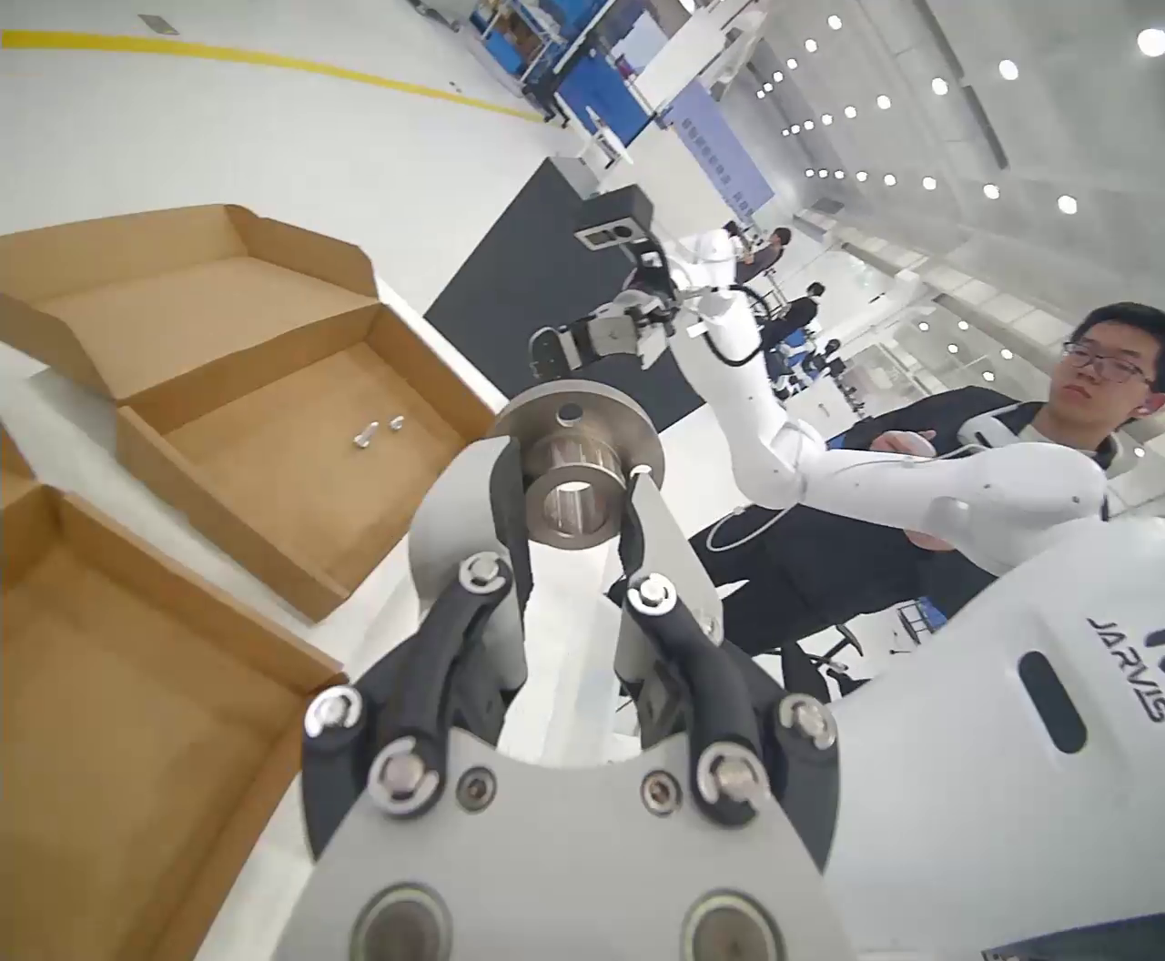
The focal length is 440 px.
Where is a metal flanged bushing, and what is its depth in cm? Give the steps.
Location: (584, 435)
Edge pixels: (555, 381), (612, 536)
Apparent span = sqrt((612 - 555)^2 + (536 - 381)^2) = 165 px
Real span ≈ 5.0 cm
Distance = focal length * real span / apparent span = 440 * 5.0 / 165 = 13.3 cm
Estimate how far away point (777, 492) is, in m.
0.608
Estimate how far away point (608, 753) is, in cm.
39.1
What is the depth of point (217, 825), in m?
0.265
